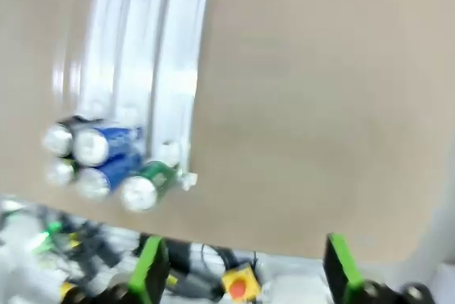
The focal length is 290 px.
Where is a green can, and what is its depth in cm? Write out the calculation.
Pixel: (144, 189)
Edges: (137, 174), (161, 198)
Apparent span = √((161 - 137)² + (198 - 174)²) = 34 px
Actual span ≈ 4.5 cm
Distance from the camera = focal length · actual span / apparent span = 290 · 4.5 / 34 = 38.4 cm
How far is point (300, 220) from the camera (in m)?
0.519
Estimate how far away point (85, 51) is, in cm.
45.5
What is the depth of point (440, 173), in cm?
49.1
